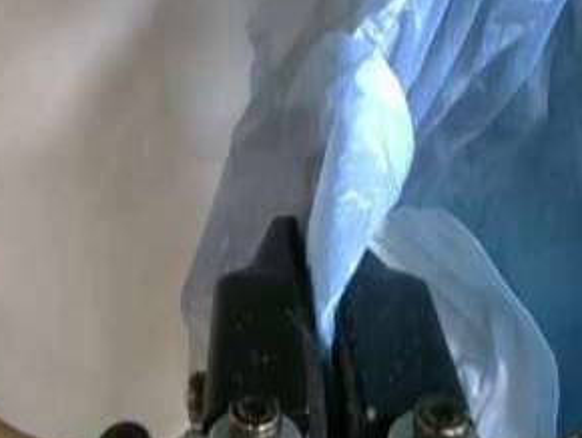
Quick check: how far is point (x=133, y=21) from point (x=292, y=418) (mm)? Best guess: 206 mm.
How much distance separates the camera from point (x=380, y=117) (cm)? Its depth is about 11.8 cm.
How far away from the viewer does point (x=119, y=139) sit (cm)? Around 30.8 cm.
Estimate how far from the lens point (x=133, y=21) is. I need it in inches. Depth: 10.6 in.
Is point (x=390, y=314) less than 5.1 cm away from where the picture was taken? nope
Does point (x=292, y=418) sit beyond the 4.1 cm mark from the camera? yep
